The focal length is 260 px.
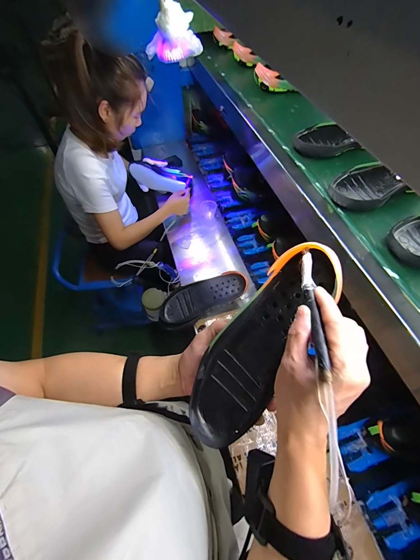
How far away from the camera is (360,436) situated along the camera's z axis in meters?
0.707

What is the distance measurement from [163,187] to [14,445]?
1054 millimetres

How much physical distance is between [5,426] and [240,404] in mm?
244

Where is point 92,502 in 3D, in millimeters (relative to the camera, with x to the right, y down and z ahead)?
(-96, 182, 215)

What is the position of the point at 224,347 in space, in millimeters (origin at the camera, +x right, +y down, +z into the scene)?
(20, 93, 367)

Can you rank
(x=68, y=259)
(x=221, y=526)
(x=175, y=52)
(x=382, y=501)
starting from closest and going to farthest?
(x=221, y=526) < (x=382, y=501) < (x=175, y=52) < (x=68, y=259)

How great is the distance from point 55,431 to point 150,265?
0.584m

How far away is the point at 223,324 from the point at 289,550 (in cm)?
22.8

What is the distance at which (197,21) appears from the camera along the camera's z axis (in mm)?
1046

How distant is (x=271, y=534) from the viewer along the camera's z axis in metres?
0.243

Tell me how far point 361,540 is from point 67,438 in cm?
68.5

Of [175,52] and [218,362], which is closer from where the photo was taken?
[218,362]

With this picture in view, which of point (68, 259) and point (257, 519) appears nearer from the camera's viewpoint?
point (257, 519)

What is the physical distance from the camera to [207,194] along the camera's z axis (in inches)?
52.12

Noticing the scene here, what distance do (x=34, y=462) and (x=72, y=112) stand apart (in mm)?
868

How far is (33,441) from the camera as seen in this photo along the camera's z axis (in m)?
0.222

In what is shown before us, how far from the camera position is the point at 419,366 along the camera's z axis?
2.413ft

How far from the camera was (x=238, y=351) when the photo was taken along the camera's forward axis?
361mm

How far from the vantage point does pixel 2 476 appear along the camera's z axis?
188 millimetres

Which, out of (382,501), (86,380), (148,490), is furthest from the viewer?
(382,501)

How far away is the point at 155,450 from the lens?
1.011 ft

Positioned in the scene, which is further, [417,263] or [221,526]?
[417,263]

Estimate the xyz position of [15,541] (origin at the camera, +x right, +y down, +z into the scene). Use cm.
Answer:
(-12.4, 16.6, 16.8)
